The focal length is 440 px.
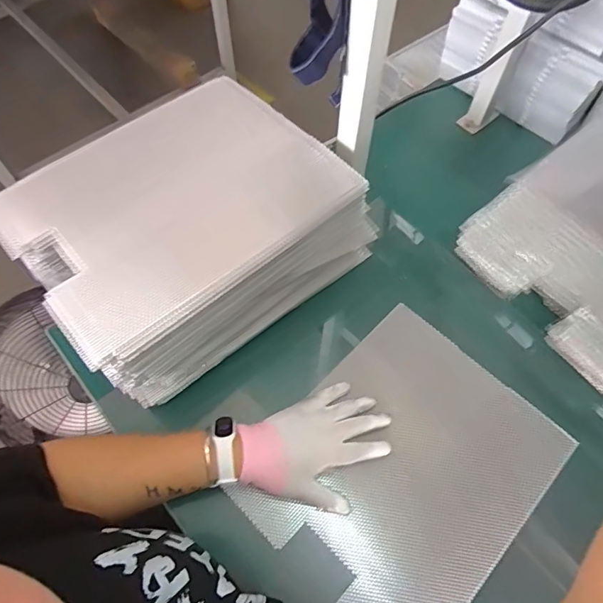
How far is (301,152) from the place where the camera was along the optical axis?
568 mm

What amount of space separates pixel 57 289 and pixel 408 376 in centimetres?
41.5

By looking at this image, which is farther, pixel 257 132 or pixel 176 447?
pixel 257 132

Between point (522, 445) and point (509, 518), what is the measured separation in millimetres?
85

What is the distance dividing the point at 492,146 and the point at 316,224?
0.45 meters

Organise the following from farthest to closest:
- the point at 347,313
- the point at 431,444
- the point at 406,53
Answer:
1. the point at 406,53
2. the point at 347,313
3. the point at 431,444

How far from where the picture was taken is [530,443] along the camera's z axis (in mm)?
515

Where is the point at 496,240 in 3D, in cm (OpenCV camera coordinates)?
(25.5, -7.9, 57.3)

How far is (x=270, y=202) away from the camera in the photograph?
57.3 centimetres

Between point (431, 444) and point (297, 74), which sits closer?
point (297, 74)

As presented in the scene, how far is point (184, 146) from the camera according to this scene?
56.7cm

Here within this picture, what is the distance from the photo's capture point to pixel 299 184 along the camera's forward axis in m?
0.57

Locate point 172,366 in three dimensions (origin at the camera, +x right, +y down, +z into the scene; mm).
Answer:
(-142, 72, 484)

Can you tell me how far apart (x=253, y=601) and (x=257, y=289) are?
0.987ft

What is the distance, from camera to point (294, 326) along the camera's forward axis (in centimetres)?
99.9

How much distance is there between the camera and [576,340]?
0.53 meters

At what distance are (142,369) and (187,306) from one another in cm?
8.3

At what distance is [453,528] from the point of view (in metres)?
0.49

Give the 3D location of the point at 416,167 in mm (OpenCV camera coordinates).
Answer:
(191, -221, 738)

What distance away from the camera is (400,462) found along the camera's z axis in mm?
529

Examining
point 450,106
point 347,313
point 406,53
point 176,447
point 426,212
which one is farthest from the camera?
point 406,53

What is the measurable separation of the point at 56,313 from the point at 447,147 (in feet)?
2.12

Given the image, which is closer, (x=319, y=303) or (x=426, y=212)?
(x=426, y=212)
